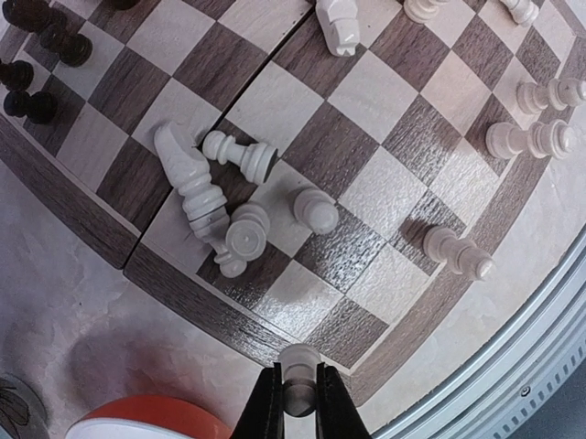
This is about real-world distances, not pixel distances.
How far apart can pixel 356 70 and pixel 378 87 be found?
0.038ft

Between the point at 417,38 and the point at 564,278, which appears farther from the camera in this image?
the point at 564,278

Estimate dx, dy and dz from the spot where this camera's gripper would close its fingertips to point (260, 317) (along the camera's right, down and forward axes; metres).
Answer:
(-0.016, -0.007, 0.047)

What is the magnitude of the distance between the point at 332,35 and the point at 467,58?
2.75 inches

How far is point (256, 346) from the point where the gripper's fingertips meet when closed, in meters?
0.054

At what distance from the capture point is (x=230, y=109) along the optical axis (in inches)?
4.89

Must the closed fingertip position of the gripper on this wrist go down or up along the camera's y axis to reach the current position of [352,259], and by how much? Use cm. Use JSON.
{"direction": "up", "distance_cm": 3.4}

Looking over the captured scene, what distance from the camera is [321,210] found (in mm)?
115

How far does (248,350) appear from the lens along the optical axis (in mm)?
144

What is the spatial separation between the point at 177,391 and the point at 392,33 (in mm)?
230

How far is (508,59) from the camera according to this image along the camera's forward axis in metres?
0.127

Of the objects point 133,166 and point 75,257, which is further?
point 75,257

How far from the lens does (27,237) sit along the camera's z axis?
0.151m

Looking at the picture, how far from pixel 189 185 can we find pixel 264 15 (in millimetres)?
78

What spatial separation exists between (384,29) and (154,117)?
0.349ft

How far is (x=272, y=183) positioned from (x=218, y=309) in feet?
0.201

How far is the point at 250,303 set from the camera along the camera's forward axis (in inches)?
5.50

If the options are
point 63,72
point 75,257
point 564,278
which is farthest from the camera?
point 564,278

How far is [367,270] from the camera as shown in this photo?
0.463 ft

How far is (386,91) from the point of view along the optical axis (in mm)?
127

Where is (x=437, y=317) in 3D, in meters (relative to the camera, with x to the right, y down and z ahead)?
(0.073, 0.050, 0.150)

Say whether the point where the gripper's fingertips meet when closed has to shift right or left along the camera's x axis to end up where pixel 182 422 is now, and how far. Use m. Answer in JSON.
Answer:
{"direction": "left", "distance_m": 0.056}

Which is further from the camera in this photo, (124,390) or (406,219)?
(124,390)

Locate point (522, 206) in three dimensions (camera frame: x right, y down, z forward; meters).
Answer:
(0.121, -0.007, 0.142)

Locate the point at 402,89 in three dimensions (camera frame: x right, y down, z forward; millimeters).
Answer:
(47, -57, 127)

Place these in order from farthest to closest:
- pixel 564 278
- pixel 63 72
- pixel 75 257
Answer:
pixel 564 278
pixel 75 257
pixel 63 72

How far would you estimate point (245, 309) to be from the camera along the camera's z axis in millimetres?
140
